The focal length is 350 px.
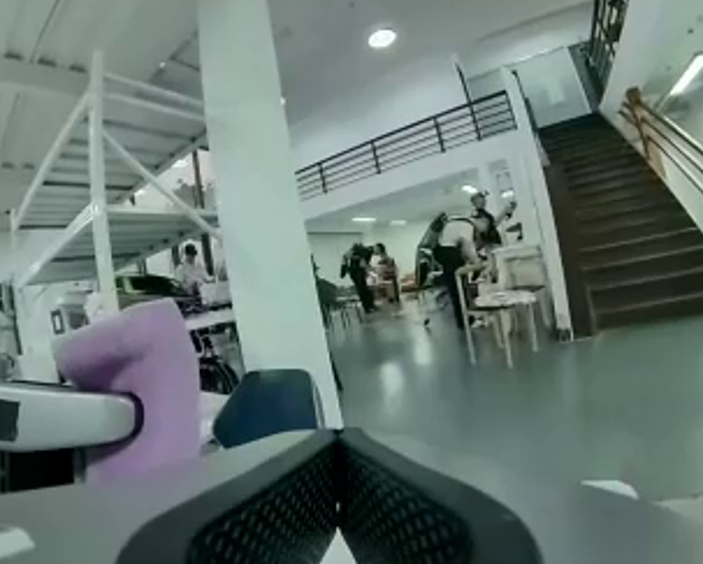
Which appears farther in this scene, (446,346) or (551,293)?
(446,346)

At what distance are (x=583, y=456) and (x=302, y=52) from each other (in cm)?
702.8

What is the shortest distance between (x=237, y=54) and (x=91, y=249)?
1052 mm

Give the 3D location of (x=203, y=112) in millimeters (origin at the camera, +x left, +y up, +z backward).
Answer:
(626, 710, -1309)

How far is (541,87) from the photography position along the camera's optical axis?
5.895 meters

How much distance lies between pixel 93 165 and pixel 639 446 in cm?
210.3

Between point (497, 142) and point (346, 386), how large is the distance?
5279 mm

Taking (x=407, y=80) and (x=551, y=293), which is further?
(x=407, y=80)

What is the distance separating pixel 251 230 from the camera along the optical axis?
1193 mm

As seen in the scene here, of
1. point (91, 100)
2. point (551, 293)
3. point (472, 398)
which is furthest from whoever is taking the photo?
point (551, 293)

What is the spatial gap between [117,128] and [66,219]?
131.9 cm

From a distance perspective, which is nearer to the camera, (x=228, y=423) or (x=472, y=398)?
(x=228, y=423)

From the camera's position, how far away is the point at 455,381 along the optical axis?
2231 mm

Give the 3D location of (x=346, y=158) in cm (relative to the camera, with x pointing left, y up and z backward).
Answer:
(9.1, 261.3, -716.6)

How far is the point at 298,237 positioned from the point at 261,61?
76.0cm

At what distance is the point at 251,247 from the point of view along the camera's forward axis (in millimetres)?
1193

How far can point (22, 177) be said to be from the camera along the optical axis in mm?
2904

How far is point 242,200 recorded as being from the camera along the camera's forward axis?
1.185 m

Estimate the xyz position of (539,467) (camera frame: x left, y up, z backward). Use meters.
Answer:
(-0.709, -0.709, -1.173)

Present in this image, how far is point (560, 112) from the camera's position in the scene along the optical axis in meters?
5.790

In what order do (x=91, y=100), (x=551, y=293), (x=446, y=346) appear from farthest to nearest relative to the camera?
(x=446, y=346) > (x=551, y=293) > (x=91, y=100)

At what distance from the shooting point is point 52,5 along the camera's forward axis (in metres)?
1.233

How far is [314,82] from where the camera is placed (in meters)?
6.649
